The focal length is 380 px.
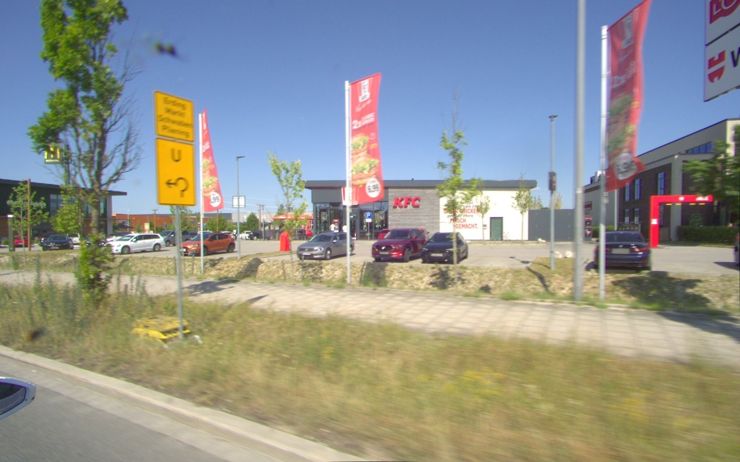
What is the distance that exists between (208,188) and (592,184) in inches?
2046

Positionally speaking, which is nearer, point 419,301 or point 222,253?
point 419,301

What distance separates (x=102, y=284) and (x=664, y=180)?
1612 inches

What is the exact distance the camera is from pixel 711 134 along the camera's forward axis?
3255 centimetres

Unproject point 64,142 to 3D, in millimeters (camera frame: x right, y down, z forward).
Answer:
(-4947, -1489, 6125)

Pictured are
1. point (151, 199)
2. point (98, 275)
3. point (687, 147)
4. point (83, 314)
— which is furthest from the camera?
point (687, 147)

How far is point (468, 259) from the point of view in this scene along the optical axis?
66.3 feet

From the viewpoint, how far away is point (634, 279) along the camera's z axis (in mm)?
12916

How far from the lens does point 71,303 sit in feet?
18.0

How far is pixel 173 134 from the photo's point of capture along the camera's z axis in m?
5.37

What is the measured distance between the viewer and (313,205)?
42709 mm

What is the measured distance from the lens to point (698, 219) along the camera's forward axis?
30.6 metres

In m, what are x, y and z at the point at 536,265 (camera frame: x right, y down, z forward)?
(7.07, 1.12, 16.16)

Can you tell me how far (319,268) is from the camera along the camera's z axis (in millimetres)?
18753

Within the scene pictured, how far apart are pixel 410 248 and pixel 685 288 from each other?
433 inches

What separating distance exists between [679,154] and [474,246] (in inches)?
745

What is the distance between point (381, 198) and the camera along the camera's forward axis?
12.3 meters

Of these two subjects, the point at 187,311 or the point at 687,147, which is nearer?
the point at 187,311

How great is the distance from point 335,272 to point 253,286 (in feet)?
27.0

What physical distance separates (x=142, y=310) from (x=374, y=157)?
7863 mm

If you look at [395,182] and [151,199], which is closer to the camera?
[151,199]

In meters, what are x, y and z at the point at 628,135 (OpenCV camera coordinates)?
(5.77, -2.20, 8.45)

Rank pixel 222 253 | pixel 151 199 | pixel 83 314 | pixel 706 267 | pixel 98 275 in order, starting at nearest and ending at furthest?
pixel 151 199, pixel 83 314, pixel 98 275, pixel 706 267, pixel 222 253
